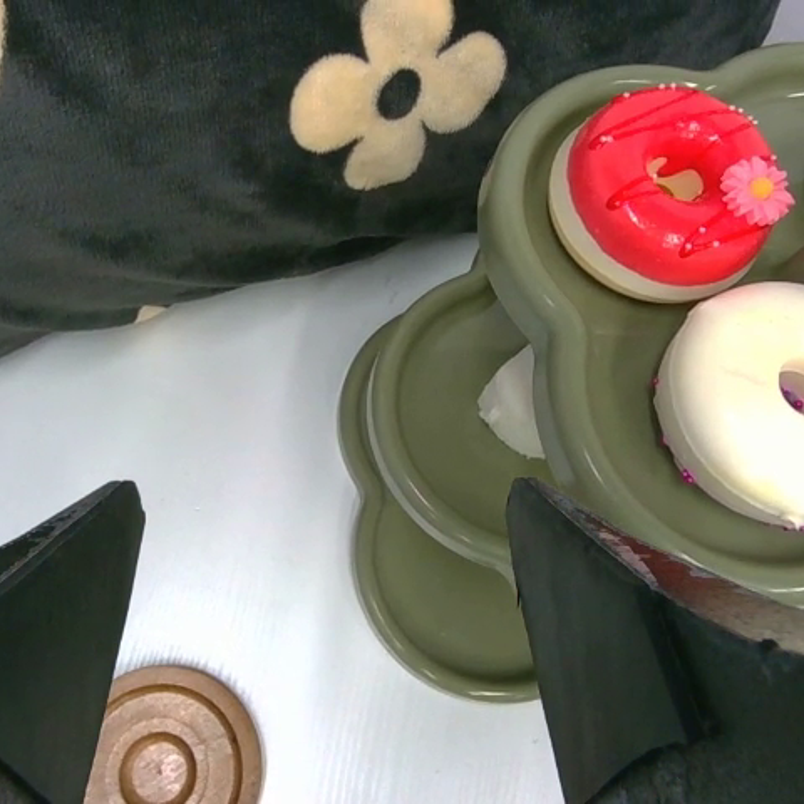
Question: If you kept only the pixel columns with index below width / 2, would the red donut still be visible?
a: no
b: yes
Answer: a

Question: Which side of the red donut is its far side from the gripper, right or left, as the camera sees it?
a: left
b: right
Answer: b

